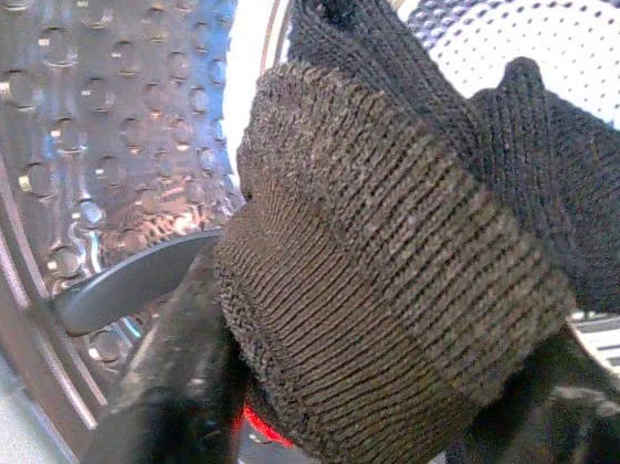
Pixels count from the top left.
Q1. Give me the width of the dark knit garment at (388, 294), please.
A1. 0.048 m

